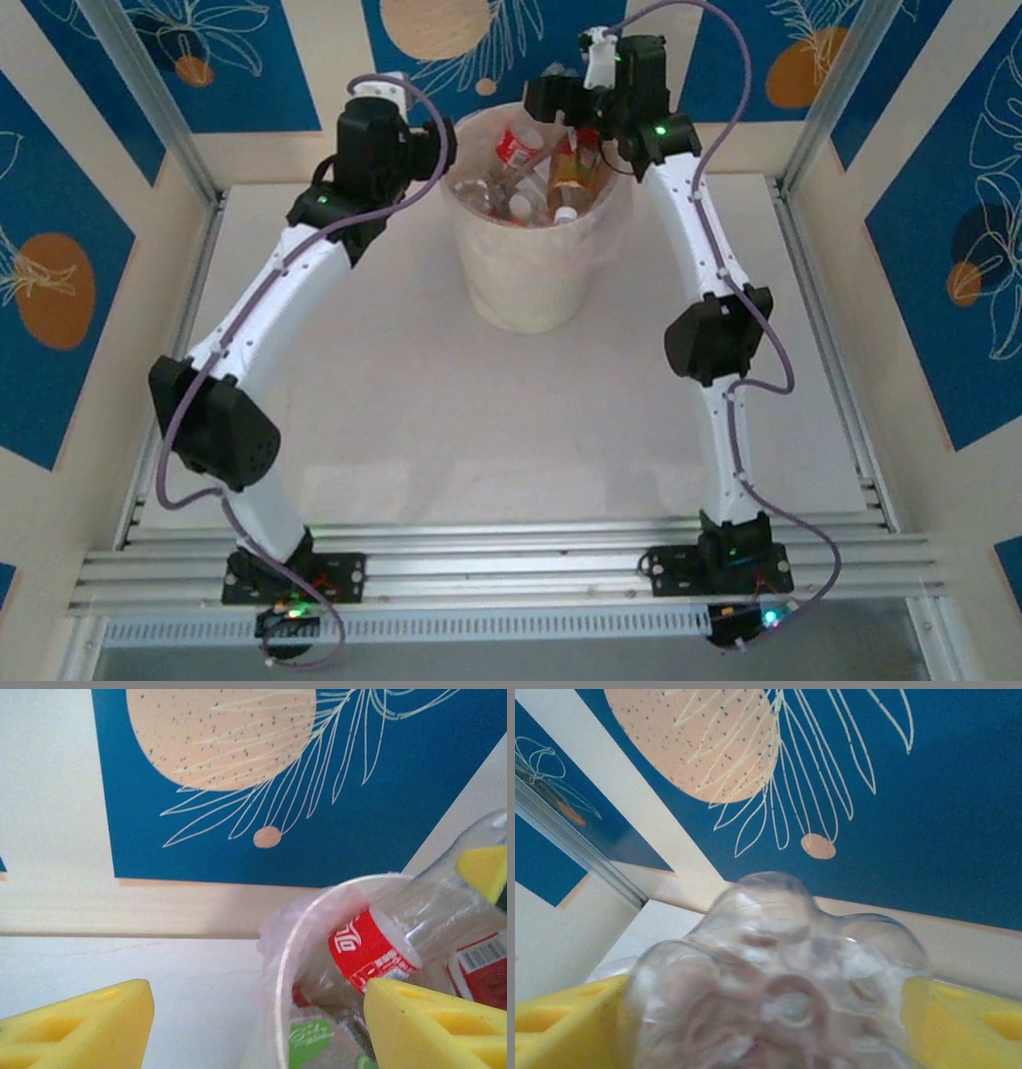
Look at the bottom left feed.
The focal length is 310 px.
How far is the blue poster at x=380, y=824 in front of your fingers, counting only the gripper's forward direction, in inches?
12.9 inches

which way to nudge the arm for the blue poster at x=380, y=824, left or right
right

